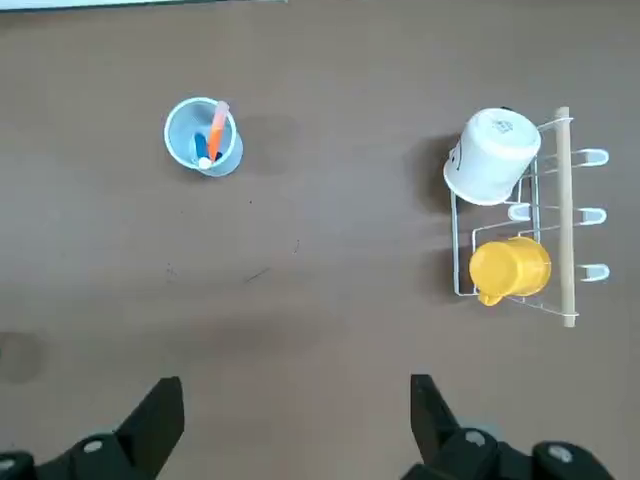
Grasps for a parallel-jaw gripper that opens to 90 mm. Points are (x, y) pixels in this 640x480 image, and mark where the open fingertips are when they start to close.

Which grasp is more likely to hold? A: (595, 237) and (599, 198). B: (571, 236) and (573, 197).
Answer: B

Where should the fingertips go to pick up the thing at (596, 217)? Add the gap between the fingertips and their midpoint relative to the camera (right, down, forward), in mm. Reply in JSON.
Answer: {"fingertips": [[575, 232], [576, 202]], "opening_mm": 39, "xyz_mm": [321, -31, 485]}

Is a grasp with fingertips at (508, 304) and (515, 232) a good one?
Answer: Yes

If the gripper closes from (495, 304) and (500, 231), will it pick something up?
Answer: Yes

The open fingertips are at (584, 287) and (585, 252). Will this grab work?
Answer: Yes

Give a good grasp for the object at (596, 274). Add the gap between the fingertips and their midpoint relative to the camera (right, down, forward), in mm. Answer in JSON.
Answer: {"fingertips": [[579, 254], [579, 285]], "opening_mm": 39, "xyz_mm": [325, 35, 484]}

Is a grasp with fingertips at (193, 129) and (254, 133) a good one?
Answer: Yes

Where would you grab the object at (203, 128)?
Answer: [[225, 174], [233, 106]]

